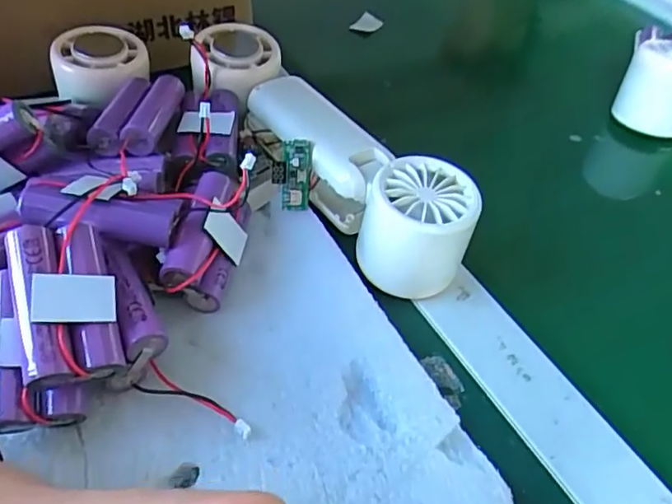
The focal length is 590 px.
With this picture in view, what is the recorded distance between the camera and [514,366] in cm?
29.4

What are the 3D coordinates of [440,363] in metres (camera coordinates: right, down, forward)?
(0.051, 0.055, 0.291)

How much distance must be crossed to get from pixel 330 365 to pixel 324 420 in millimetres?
26

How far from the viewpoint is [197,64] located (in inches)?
14.11

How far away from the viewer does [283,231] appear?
1.071 feet

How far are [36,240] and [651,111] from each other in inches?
16.48

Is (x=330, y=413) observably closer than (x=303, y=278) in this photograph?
Yes

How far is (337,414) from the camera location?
26.0 cm

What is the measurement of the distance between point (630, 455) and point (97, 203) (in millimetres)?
262

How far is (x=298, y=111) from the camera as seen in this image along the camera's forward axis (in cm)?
37.1

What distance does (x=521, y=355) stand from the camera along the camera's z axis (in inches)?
11.69

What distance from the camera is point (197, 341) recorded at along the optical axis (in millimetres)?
276

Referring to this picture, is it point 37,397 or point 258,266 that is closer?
point 37,397

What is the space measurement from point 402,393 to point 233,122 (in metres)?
0.18

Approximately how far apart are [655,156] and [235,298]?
358mm

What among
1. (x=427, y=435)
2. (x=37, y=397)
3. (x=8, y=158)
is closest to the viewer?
(x=37, y=397)

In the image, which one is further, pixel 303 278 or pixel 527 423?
pixel 303 278

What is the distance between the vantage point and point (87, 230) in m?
0.26

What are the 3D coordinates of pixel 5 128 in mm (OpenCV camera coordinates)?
(-157, -59, 282)

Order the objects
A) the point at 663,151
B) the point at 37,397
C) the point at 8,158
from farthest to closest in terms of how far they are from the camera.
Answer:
the point at 663,151 → the point at 8,158 → the point at 37,397

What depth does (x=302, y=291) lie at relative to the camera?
29.8 cm

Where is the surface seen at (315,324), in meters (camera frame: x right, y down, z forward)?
(-0.010, 0.035, 0.285)

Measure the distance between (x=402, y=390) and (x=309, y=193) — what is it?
0.13 metres
